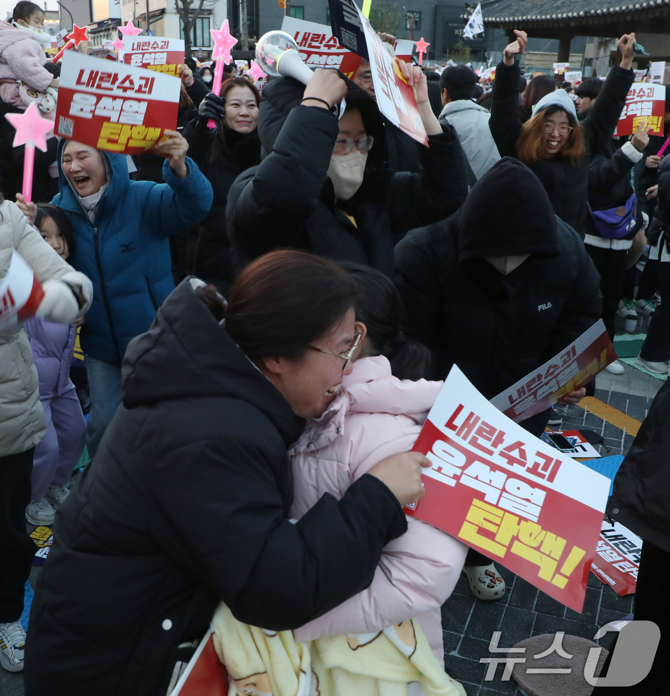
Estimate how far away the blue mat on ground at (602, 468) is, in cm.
390.0
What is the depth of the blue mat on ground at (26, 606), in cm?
282.6
